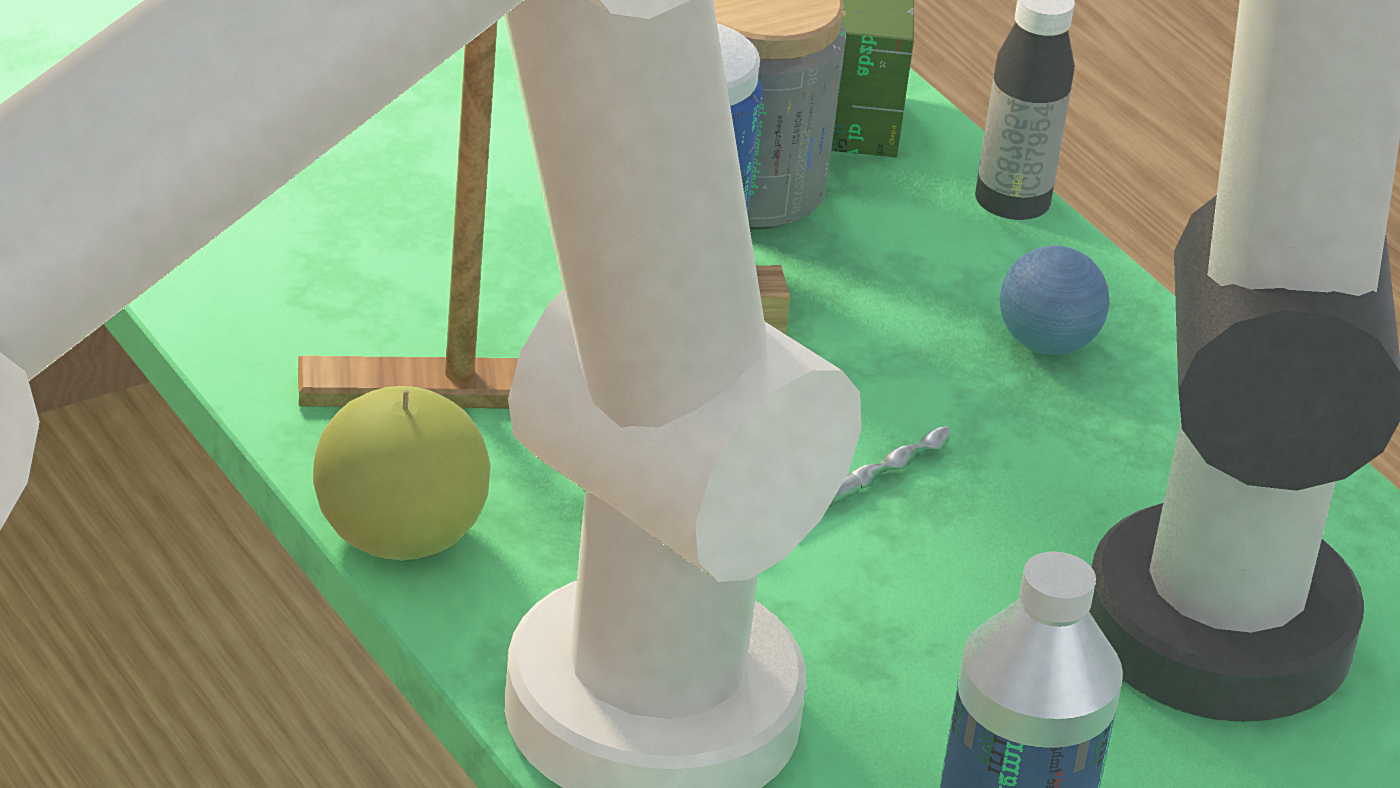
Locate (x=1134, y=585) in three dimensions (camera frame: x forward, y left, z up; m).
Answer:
(1.756, -0.203, -0.089)

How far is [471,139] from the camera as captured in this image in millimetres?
1785

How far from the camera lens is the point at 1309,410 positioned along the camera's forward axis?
163.8cm

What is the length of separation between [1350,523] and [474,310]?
0.446 meters

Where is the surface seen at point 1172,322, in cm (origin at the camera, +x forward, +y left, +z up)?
(198.8, -25.0, 3.8)

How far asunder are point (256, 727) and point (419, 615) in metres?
1.011

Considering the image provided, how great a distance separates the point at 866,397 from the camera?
191.2 centimetres

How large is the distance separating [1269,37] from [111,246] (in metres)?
0.555

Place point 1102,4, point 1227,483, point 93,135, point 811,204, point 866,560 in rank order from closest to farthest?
point 93,135, point 1227,483, point 866,560, point 811,204, point 1102,4

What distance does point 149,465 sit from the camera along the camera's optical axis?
2.958m

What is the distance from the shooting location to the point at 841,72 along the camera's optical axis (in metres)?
2.058

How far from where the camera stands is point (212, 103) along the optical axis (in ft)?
4.050

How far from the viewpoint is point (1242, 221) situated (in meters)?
1.616

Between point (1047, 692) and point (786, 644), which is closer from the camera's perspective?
point (1047, 692)

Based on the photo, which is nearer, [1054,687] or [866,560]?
[1054,687]

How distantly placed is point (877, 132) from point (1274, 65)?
537 millimetres

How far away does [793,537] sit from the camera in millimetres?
1606
